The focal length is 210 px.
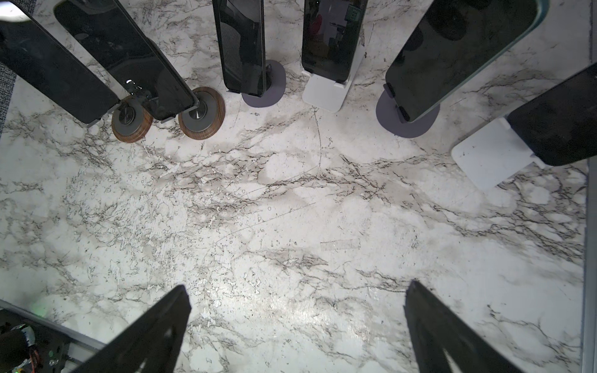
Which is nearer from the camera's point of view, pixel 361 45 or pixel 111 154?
pixel 361 45

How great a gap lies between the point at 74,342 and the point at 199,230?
0.321 m

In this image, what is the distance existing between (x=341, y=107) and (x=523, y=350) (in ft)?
1.208

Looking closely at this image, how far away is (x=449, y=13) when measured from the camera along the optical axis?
6.72 inches

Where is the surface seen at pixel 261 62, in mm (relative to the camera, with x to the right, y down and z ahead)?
(-37, -144, 279)

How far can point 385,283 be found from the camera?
0.289 meters

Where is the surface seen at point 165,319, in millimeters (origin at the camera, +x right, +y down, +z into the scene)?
(-46, 49, 78)

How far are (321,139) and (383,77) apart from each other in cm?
13.0

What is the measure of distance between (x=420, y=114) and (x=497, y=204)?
162mm

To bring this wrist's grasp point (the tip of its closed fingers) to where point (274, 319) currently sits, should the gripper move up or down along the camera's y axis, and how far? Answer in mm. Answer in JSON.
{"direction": "down", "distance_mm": 150}

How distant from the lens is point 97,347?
37.8 cm

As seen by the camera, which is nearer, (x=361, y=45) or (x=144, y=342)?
(x=144, y=342)

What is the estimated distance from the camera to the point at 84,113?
1.147 ft

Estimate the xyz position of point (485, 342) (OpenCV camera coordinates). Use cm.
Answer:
(5.8, 4.6, 6.2)

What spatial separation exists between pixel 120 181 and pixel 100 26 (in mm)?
268

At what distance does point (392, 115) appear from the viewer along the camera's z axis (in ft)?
1.026

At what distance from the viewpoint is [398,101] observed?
0.264m

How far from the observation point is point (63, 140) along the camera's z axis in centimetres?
45.7

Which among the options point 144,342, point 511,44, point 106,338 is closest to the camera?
point 144,342

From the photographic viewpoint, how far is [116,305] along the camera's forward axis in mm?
380

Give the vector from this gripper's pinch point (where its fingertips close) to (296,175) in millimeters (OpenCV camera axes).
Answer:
(12, -55, 240)

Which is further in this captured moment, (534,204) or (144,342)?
(534,204)

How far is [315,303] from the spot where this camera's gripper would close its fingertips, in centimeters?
24.7

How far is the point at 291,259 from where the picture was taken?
320mm

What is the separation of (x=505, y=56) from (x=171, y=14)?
1.915 ft

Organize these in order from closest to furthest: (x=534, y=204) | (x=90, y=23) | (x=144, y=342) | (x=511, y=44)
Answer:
(x=144, y=342) → (x=511, y=44) → (x=90, y=23) → (x=534, y=204)

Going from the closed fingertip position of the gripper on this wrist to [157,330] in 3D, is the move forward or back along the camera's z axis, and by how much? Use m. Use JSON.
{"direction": "back", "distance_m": 0.020}
